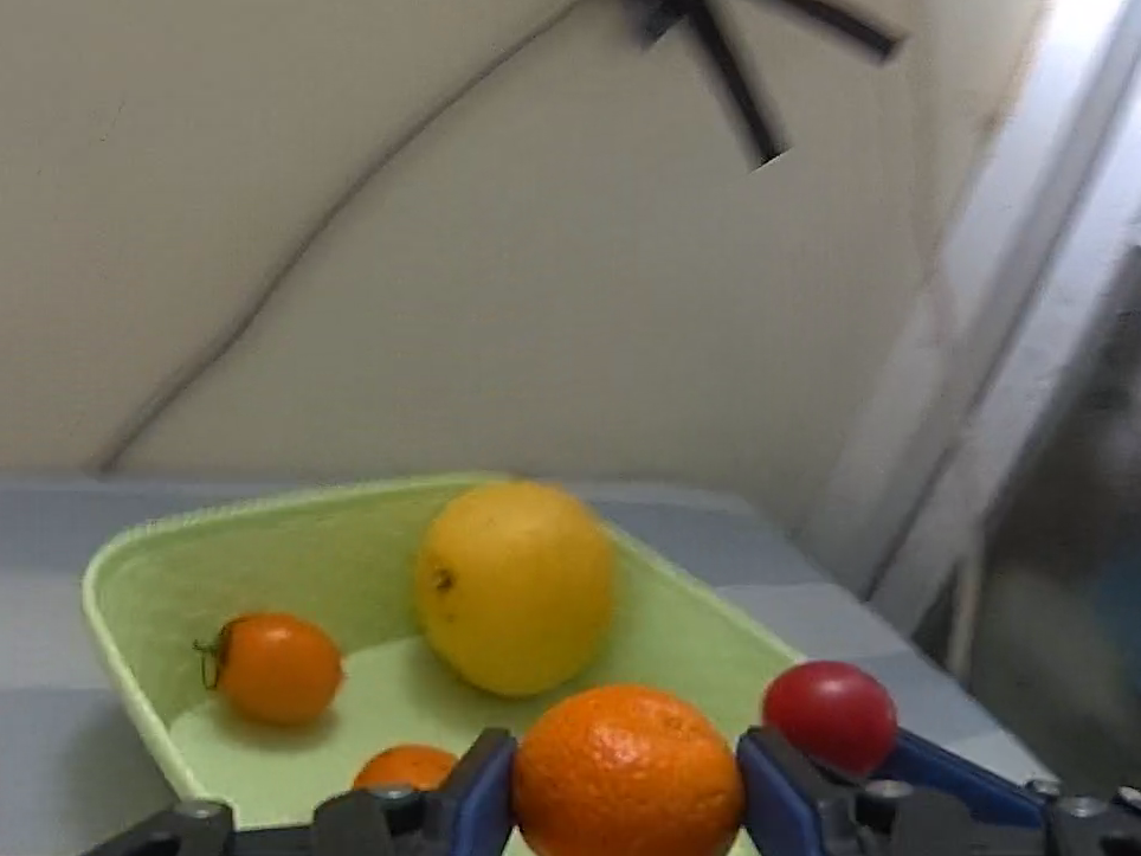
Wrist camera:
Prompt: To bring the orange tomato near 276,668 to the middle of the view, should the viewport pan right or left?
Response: Left.

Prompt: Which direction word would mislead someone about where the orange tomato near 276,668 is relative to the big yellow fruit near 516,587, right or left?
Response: Right.

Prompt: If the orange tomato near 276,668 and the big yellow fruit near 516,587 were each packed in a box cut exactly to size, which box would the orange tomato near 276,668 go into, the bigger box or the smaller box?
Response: The smaller box.

